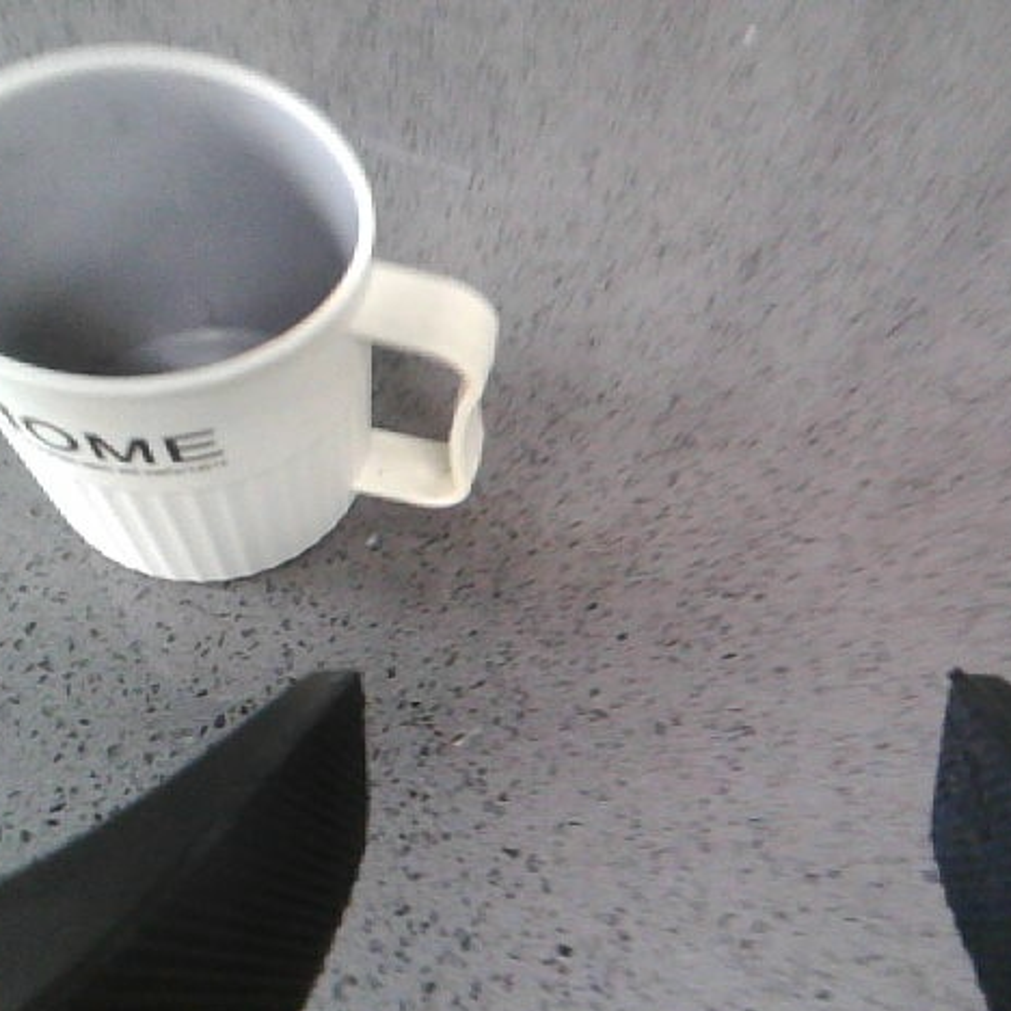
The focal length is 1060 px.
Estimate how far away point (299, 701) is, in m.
0.103
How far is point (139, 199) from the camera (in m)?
0.238
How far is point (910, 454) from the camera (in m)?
0.327
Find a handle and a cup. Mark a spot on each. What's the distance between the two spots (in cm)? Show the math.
Handle: pixel (426, 314), depth ≈ 21.5 cm
Cup: pixel (180, 301), depth ≈ 28.3 cm
Difference in the image plane ≈ 8.1 cm
Depth difference = 28.3 − 21.5 = 6.8 cm
Distance = √(difference in the image plane² + depth difference²) = √(8.1² + 6.8²) = 10.6 cm
